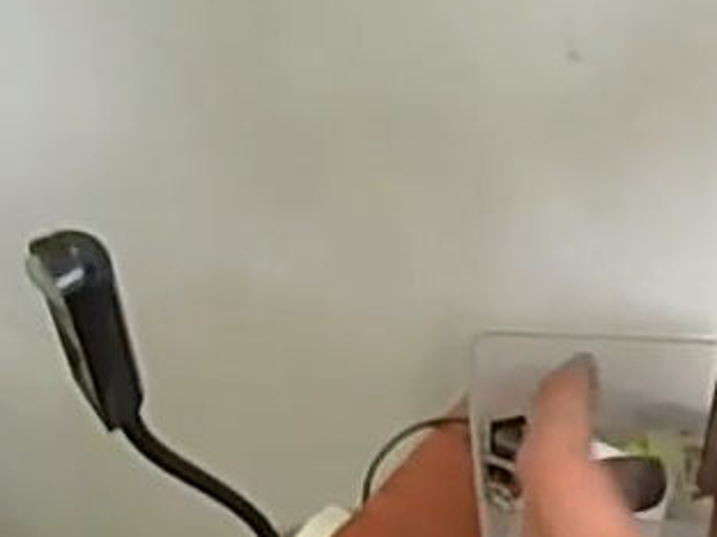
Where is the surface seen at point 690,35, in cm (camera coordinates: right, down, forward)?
(14.4, -10.1, 58.9)

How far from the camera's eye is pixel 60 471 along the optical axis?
1.052 metres

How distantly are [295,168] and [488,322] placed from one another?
16.8cm

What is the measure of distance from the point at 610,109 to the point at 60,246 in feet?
1.098

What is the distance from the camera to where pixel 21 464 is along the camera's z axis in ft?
3.436

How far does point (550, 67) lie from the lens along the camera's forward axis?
641 millimetres

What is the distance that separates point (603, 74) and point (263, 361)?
0.950 ft

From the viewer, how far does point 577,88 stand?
25.08 inches

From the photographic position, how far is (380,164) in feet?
2.647

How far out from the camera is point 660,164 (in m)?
0.615

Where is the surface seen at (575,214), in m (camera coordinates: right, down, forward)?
(0.103, -0.026, 0.648)

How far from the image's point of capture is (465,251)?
69.2 cm

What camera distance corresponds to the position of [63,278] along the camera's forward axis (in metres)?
0.356

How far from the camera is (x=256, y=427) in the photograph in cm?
81.7

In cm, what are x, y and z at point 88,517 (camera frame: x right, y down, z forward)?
(-20.1, 18.7, 106.3)

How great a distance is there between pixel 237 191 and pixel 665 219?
0.277 m
